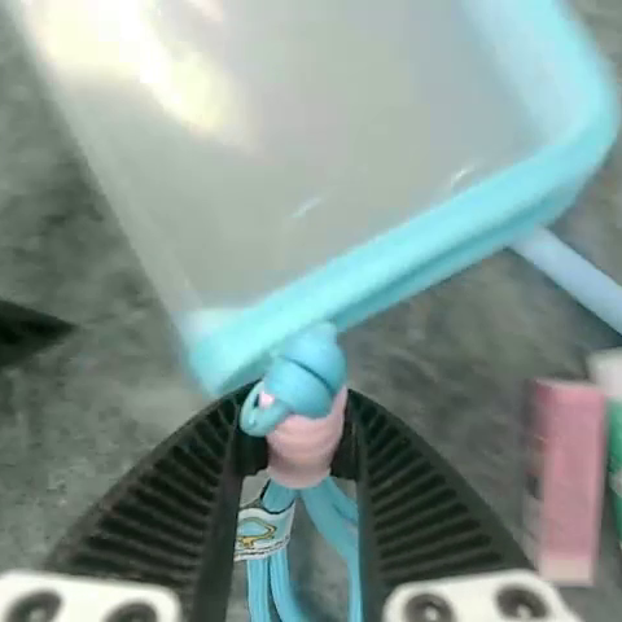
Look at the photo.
Lengthwise, the pink eraser comes in at around 6cm.
The physical width of the pink eraser comes out to 2cm.
The pink eraser is at a depth of 17cm.
